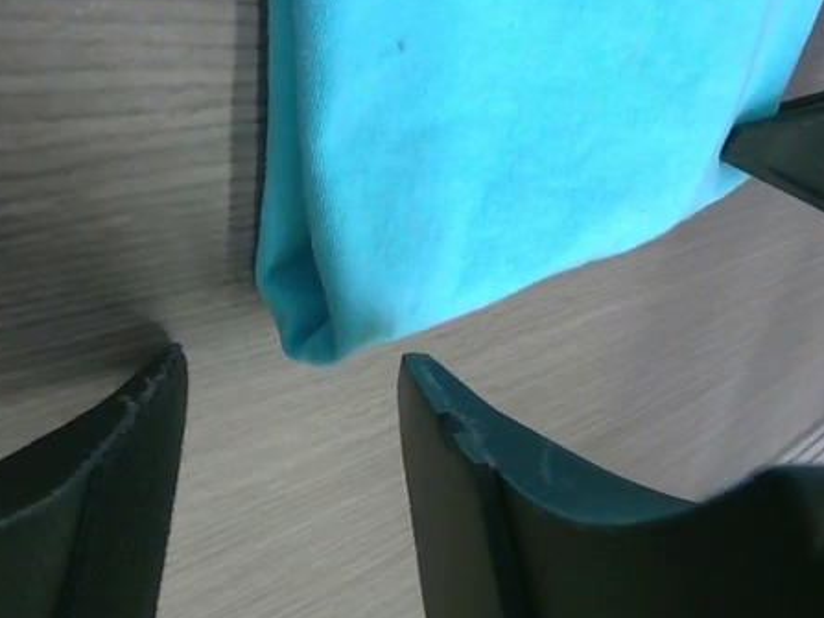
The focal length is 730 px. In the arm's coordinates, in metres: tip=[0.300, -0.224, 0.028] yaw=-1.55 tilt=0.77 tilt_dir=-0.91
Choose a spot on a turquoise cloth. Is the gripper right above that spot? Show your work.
Turquoise cloth: pixel (529, 23)
Where the gripper would land: (280, 351)
Gap right in the image ~ 0.064 m
Gap up in the image ~ 0.063 m
Image right, in the arm's axes = (cos(yaw), sin(yaw)) = (cos(-1.55), sin(-1.55)) = (0.021, -1.000)
Image up, in the arm's axes = (-sin(yaw), cos(yaw)) = (1.000, 0.021)
Move = gap right * image right + gap up * image up = 0.064 * (0.021, -1.000) + 0.063 * (1.000, 0.021) = (0.064, -0.063) m
Goal = tip + move = (0.300, -0.224) + (0.064, -0.063) = (0.364, -0.287) m
Length of the move = sqrt(0.064**2 + (-0.063)**2) = 0.090 m
Lined up (within 0.02 m)? 0.090 >= 0.02, so no
